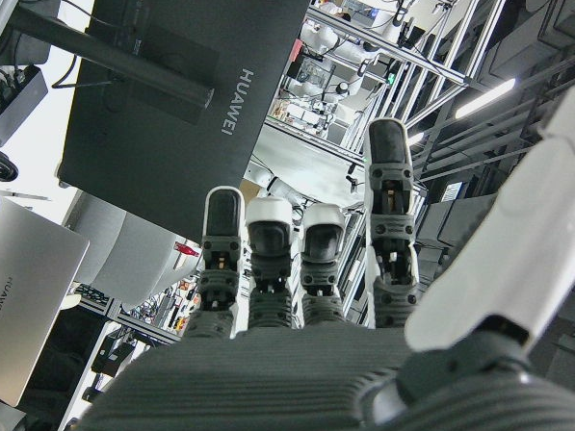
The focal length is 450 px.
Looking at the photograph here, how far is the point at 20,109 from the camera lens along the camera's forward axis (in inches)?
29.73

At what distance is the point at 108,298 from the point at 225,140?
1.65 metres

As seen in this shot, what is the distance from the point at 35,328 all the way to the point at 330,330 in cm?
80.1

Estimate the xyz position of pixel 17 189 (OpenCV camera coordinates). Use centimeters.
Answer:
(-53.9, -5.3, 88.6)

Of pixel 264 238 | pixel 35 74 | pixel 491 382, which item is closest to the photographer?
pixel 491 382

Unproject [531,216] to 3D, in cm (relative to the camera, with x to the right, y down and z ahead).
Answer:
(4.6, 0.0, 8.5)

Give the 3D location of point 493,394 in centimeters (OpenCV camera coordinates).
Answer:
(3.4, 3.0, 7.4)

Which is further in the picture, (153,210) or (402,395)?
(153,210)

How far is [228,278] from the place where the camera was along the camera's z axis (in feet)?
0.63

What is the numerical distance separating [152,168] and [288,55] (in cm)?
29.9

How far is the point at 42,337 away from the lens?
0.77 m

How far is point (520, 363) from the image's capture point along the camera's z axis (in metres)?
0.08

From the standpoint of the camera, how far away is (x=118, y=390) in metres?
0.10

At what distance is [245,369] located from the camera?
0.11m

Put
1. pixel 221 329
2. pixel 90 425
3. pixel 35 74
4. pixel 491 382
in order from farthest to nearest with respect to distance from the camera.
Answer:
pixel 35 74 → pixel 221 329 → pixel 90 425 → pixel 491 382

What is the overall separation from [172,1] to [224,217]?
0.60 meters

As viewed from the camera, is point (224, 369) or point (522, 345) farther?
point (224, 369)

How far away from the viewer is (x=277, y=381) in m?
0.10

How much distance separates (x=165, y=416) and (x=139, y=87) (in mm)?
706

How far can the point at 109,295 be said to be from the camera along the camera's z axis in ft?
6.84

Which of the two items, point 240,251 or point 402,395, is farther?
point 240,251

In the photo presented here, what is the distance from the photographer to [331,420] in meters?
0.09
